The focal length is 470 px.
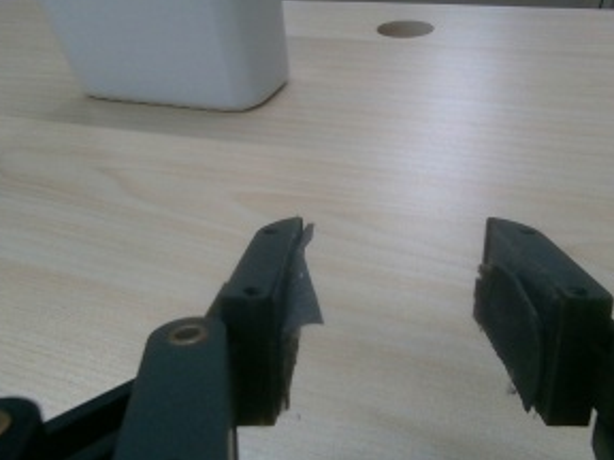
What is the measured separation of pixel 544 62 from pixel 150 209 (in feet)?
0.904

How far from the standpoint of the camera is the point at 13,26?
0.501 meters

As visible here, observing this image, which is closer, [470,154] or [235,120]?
[470,154]

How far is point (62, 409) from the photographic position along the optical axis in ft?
0.476

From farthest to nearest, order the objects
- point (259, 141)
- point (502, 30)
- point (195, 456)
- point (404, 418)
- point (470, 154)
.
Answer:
point (502, 30) → point (259, 141) → point (470, 154) → point (404, 418) → point (195, 456)

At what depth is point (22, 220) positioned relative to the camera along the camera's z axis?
236 mm

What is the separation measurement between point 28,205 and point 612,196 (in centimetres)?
28.0

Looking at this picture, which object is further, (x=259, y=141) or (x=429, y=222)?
(x=259, y=141)

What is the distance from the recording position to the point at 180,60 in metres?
0.286

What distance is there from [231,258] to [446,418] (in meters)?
0.105

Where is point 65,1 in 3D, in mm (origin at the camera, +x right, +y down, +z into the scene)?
(-144, -138, 289)

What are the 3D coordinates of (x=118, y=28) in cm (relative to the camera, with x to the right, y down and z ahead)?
(-11.3, -12.2, 28.8)

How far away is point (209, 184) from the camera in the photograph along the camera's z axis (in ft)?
0.789

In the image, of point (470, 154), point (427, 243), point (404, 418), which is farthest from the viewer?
point (470, 154)

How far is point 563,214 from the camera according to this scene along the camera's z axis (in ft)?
0.625

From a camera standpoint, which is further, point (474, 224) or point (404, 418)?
point (474, 224)

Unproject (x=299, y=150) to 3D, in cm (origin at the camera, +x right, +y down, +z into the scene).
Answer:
(-0.3, -4.4, 25.5)

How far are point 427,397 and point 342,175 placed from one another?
0.403 ft

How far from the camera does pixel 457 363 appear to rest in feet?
0.480

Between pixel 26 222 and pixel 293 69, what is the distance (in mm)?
199

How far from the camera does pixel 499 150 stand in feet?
0.762

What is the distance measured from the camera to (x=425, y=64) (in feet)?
1.065

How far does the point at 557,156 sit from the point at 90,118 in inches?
11.21
